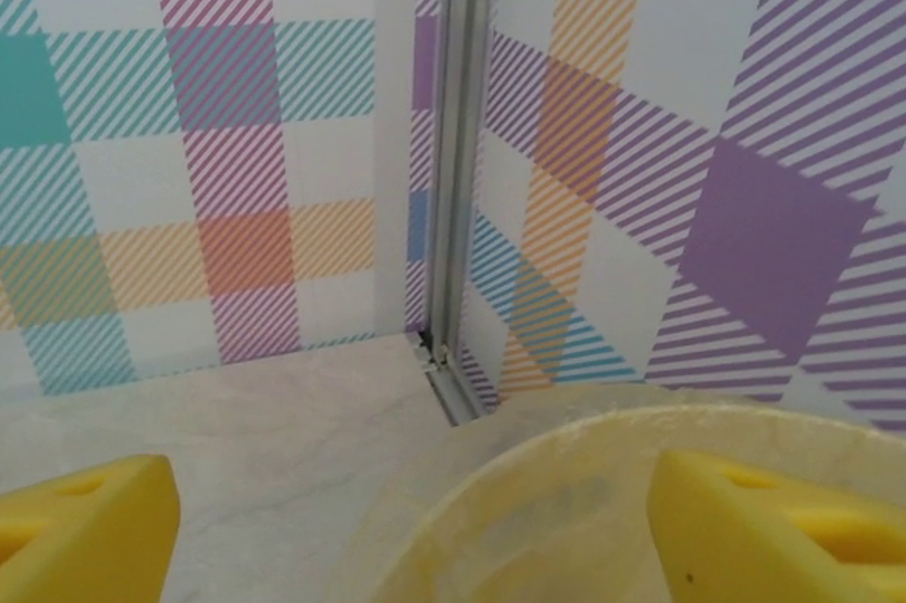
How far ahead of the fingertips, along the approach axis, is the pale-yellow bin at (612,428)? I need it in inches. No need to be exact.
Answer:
3 inches.
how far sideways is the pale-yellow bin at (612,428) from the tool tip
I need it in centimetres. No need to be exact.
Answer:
7 centimetres right.
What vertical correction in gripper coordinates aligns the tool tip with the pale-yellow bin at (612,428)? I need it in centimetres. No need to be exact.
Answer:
7 centimetres down.
